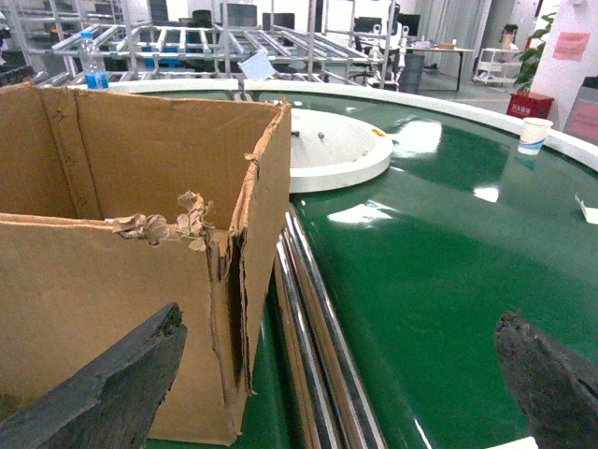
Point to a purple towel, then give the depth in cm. not in view
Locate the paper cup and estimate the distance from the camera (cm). (534,134), 98.3 cm
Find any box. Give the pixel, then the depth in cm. (121,234), 17.8 cm
